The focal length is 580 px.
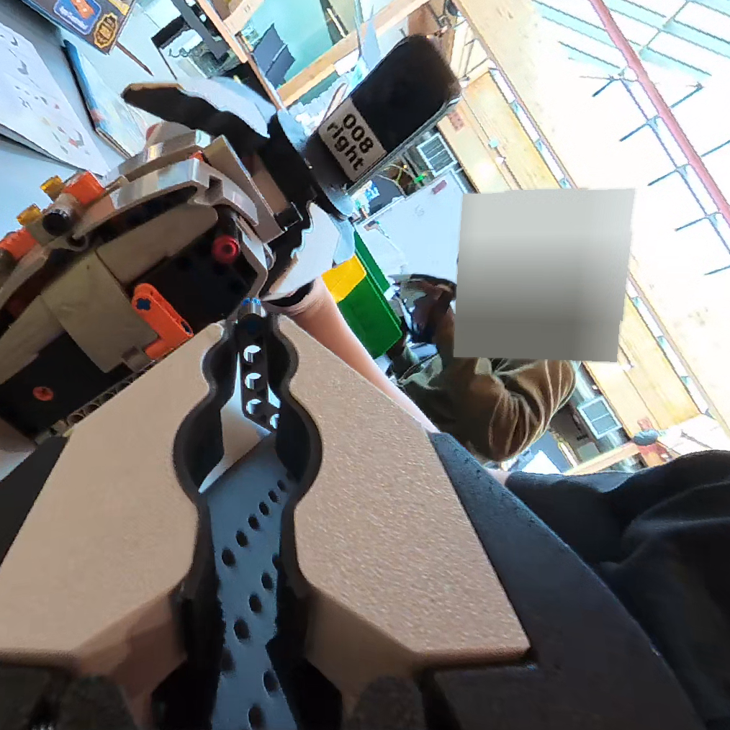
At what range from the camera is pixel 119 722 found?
0.053 metres

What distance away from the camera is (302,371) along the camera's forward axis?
0.365 feet

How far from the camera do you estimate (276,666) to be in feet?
0.782

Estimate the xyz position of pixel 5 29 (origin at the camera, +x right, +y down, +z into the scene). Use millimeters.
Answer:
(-263, -243, 381)

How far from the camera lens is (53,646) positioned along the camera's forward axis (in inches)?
2.30

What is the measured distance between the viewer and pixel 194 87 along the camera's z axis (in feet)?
0.804

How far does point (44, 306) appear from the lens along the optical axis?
17.2cm

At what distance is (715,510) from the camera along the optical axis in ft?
1.293

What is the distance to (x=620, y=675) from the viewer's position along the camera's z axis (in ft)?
0.220

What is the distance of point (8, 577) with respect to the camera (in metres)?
0.064
